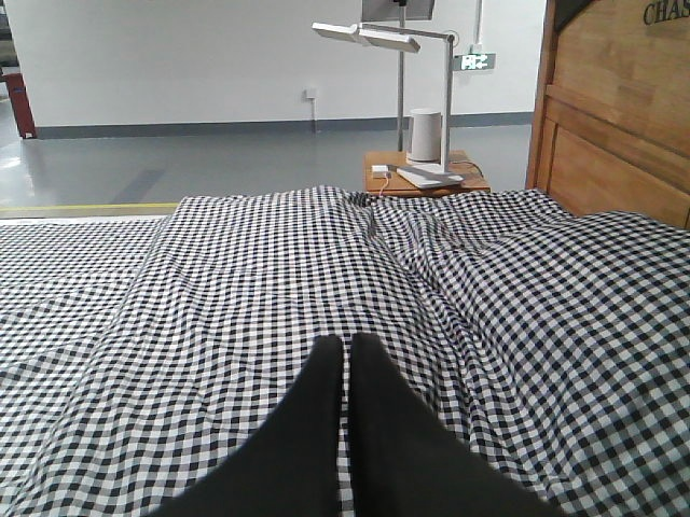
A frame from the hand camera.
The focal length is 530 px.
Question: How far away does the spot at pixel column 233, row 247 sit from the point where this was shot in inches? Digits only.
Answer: 44.9

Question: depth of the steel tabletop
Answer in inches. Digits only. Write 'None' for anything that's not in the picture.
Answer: None

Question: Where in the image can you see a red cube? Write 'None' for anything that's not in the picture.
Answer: None

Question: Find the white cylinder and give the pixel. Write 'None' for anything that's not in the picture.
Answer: column 426, row 134

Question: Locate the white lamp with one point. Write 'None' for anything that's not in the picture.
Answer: column 372, row 36

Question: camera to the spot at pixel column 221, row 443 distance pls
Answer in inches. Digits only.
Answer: 23.4

